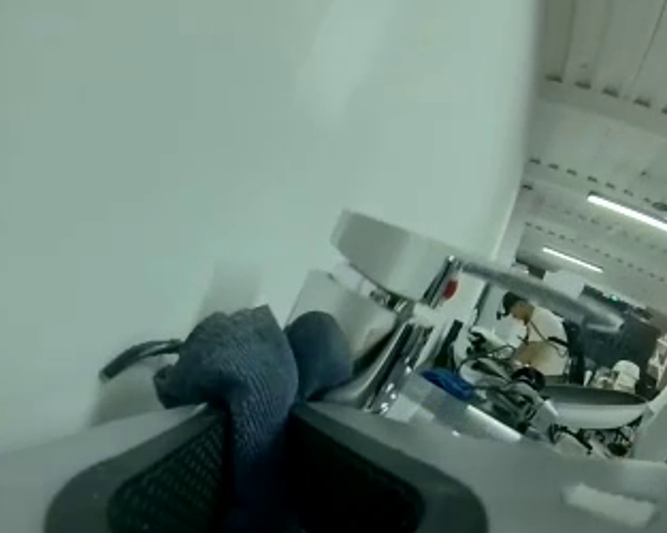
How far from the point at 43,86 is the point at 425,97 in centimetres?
29.7

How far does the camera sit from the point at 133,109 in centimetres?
7.7

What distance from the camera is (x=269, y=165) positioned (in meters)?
0.140

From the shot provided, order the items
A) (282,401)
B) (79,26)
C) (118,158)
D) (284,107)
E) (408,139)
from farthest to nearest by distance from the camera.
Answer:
(408,139) > (284,107) > (282,401) > (118,158) > (79,26)

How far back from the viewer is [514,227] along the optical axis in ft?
14.112

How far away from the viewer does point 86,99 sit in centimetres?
6.3

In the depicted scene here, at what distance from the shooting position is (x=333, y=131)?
6.86 inches

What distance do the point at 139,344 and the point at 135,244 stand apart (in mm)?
46

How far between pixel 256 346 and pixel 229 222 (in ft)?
0.189

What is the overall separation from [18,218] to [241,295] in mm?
110

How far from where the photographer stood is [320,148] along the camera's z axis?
0.556 feet

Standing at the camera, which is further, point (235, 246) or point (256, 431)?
point (235, 246)

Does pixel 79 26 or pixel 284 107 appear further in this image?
pixel 284 107

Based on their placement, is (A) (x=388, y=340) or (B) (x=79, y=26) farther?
(A) (x=388, y=340)

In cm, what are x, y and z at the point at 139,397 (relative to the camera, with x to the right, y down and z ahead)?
(-8.9, 6.5, 12.9)

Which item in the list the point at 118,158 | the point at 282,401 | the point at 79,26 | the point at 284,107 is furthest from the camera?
the point at 284,107

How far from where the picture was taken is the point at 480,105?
514 mm

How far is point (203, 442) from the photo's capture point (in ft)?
0.276

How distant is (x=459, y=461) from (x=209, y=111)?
0.131m

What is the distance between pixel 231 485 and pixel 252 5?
173mm

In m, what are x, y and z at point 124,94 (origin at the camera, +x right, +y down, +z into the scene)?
(-0.058, -0.051, 0.073)

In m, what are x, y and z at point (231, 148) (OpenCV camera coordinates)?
(-0.039, -0.047, 0.117)

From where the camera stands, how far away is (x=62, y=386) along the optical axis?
0.287 feet
